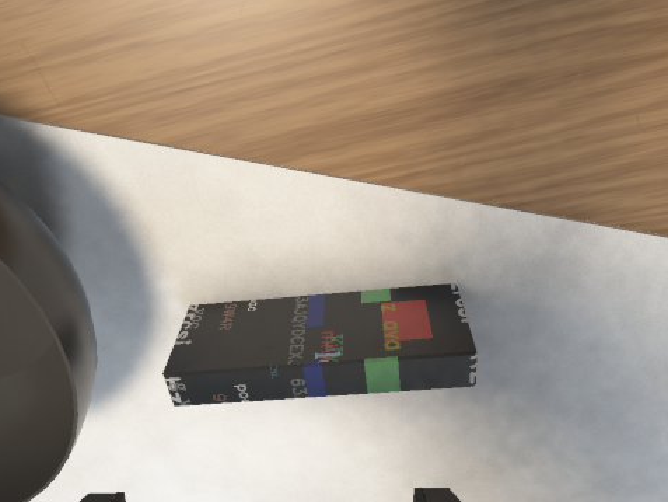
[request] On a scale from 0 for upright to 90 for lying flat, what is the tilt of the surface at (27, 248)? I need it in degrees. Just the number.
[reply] 5
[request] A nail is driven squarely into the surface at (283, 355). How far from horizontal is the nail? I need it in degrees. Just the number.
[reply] 0
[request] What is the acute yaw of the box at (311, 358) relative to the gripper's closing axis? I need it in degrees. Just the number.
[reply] 8
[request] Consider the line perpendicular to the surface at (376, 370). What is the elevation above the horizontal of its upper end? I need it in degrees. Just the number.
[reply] 90
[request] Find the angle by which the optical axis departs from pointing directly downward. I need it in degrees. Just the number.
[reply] 31
